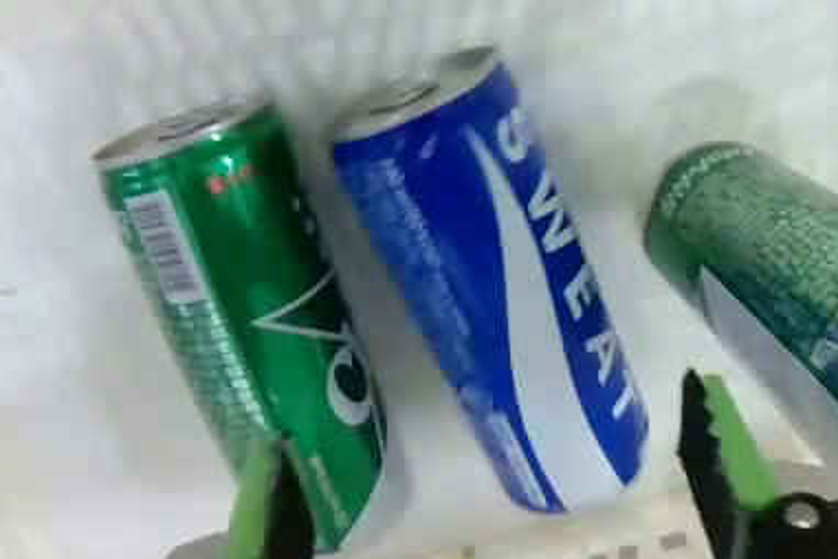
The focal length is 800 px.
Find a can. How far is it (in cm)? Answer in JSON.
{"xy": [436, 150], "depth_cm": 17.9}
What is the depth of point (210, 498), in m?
0.27
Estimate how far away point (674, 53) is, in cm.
23.4
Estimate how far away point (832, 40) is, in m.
0.23
